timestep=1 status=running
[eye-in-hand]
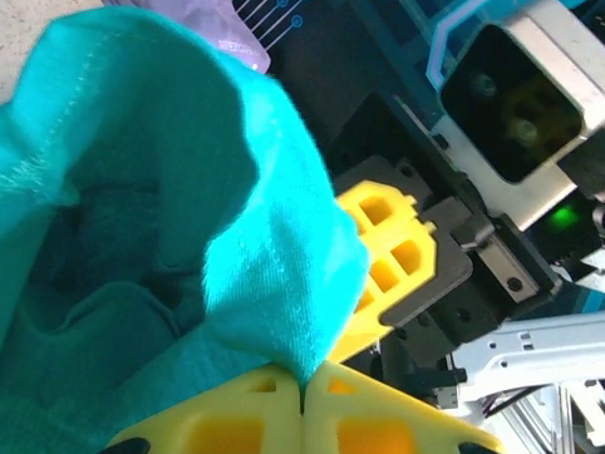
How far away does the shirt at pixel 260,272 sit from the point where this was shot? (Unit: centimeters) 9
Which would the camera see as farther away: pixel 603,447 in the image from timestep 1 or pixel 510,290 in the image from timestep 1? pixel 603,447 in the image from timestep 1
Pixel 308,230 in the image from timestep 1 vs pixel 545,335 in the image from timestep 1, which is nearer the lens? pixel 308,230 in the image from timestep 1
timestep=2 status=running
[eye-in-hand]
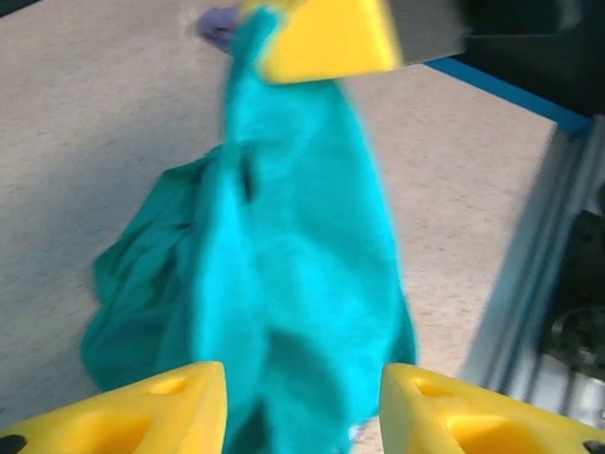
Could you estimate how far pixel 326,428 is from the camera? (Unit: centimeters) 15
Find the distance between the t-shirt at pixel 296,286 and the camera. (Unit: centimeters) 15
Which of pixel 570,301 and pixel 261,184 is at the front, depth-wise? pixel 261,184
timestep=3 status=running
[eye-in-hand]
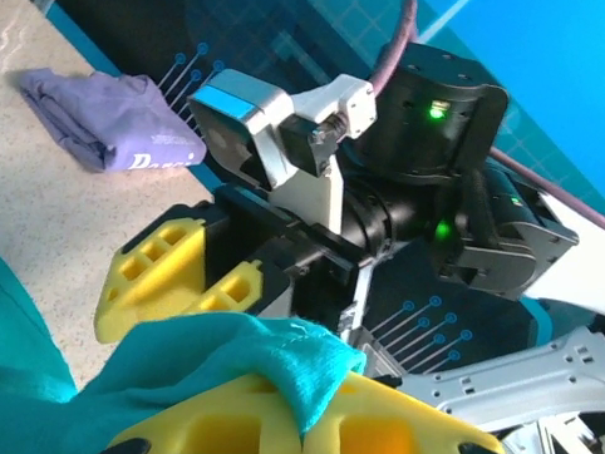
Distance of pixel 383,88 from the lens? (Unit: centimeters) 23
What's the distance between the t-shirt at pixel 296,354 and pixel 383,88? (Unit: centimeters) 18
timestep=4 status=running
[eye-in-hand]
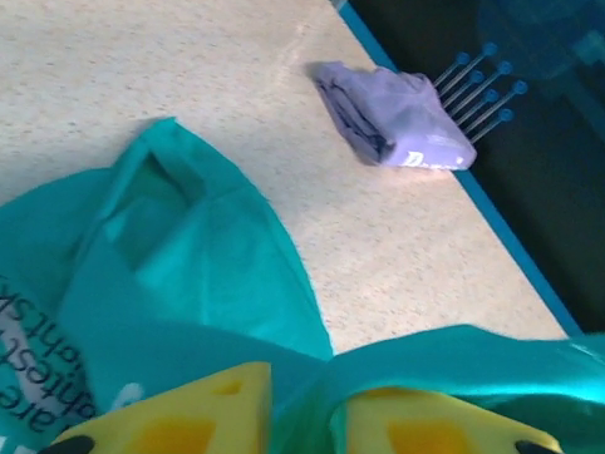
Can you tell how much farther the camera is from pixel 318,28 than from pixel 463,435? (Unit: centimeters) 66
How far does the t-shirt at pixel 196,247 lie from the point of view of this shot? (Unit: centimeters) 41
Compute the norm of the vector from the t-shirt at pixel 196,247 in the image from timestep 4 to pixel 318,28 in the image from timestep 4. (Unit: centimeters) 46
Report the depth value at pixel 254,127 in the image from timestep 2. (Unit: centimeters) 14
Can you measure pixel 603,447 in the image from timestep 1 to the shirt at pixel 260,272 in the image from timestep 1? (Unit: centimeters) 139
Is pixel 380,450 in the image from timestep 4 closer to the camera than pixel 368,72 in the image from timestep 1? Yes
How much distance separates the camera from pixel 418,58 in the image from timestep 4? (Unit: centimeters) 79
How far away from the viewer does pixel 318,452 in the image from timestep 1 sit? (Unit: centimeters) 6
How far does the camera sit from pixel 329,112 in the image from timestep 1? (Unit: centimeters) 75
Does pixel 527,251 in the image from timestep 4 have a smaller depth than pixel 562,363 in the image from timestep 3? No
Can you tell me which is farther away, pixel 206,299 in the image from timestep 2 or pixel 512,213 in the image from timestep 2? pixel 512,213 in the image from timestep 2
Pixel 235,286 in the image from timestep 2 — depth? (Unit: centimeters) 14
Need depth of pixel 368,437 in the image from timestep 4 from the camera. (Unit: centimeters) 7
